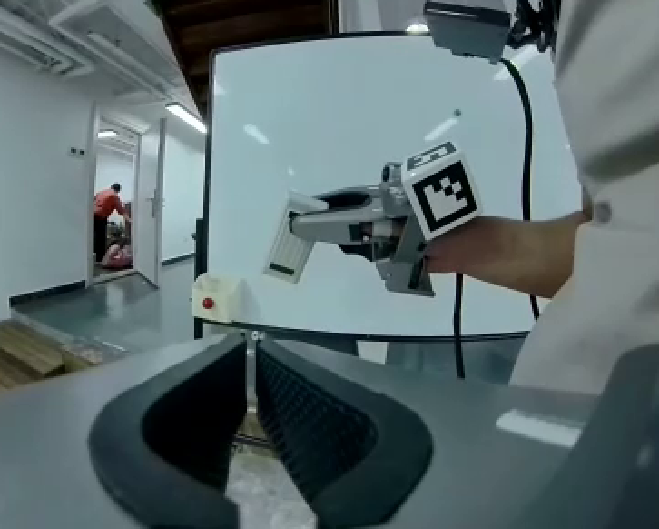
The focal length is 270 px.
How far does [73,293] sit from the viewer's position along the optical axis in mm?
2029

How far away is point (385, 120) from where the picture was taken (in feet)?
2.35

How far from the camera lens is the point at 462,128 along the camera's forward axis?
723 millimetres

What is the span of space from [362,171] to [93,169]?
3.06 metres

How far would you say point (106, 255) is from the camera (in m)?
2.93

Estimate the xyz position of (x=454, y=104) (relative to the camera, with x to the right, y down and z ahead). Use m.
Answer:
(0.386, -0.433, 0.712)

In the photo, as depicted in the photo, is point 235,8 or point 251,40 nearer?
point 235,8

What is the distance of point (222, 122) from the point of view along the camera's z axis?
0.70 m

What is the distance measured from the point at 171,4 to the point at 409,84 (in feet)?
6.40

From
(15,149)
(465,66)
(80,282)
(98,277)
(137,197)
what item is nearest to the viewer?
(465,66)

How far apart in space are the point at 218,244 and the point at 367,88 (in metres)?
0.64

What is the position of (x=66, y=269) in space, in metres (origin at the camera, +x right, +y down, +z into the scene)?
(-2.583, 0.194, 1.966)

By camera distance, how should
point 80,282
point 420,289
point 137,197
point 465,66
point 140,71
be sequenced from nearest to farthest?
point 420,289 → point 465,66 → point 140,71 → point 80,282 → point 137,197

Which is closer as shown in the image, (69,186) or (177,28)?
(177,28)

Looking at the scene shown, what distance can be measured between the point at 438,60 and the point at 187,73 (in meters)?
2.04

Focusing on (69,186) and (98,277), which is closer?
(69,186)

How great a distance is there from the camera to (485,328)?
2.641 feet

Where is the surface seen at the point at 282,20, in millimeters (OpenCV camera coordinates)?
(-228, -1709, 1460)

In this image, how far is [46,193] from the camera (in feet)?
5.19

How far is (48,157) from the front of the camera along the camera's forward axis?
4.969 ft

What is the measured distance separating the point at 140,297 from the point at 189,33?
2.56 m

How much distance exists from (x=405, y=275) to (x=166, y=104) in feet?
12.00

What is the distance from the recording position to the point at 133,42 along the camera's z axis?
153.1 cm
